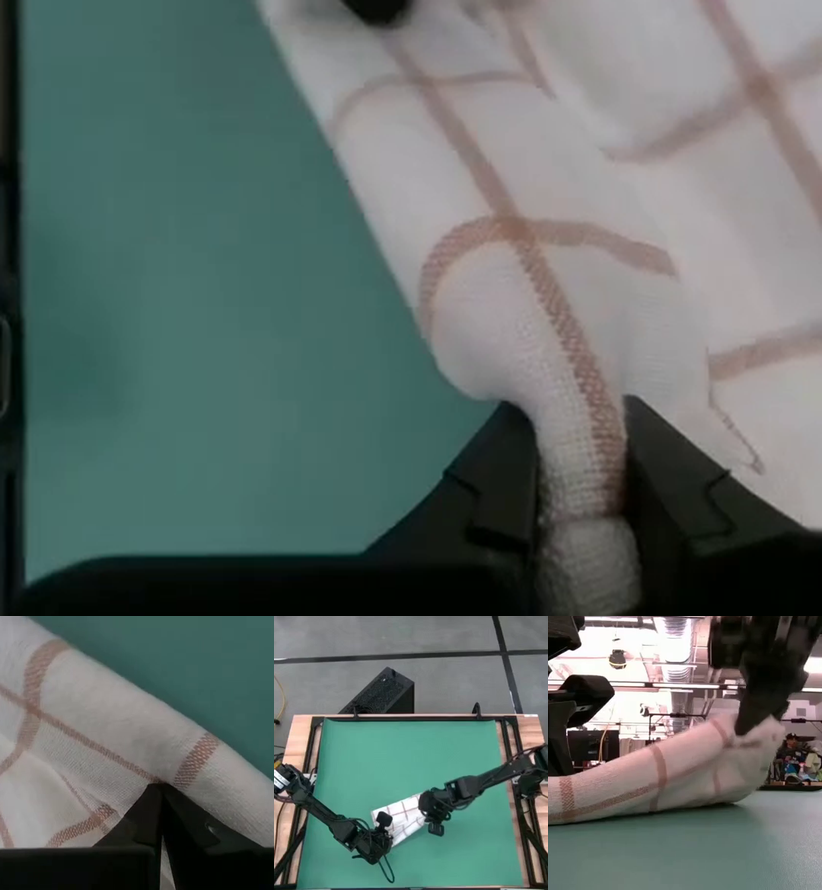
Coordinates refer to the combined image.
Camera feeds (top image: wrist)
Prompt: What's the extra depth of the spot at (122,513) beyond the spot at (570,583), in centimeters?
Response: 18.2

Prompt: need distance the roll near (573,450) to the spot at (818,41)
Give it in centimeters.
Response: 17.2

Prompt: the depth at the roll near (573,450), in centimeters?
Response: 8.3

